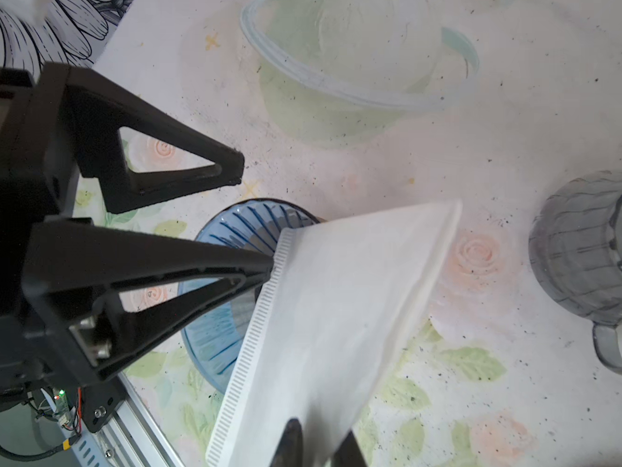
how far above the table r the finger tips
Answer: 22.5 centimeters
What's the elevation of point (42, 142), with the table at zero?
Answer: 24.5 centimeters
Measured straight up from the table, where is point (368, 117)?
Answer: 0.0 centimeters
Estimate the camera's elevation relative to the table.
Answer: 31.8 centimeters
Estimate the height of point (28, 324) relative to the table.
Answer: 25.4 centimeters
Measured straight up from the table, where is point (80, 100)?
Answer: 22.3 centimeters
